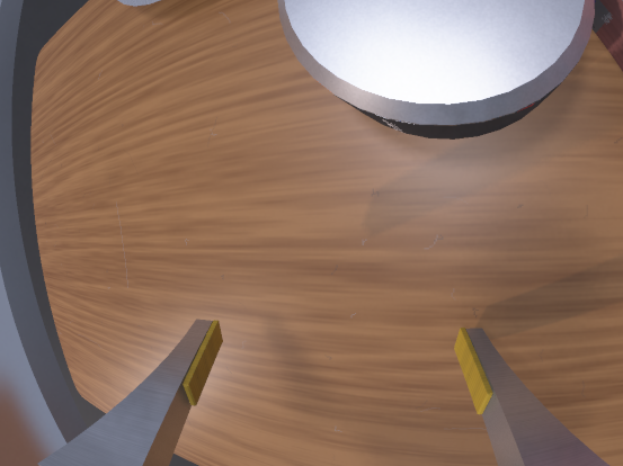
fingertips nearer pixel x=233, y=115 or pixel x=411, y=364: Pixel x=411, y=364
pixel x=49, y=302 forward distance from tips along the approach axis: 98 mm
in-plane offset from the gripper's centerline to the can: Right: 21 mm and up: 85 mm
the can observed depth: 63 mm
left or right from the jaws to pixel x=49, y=302: Left
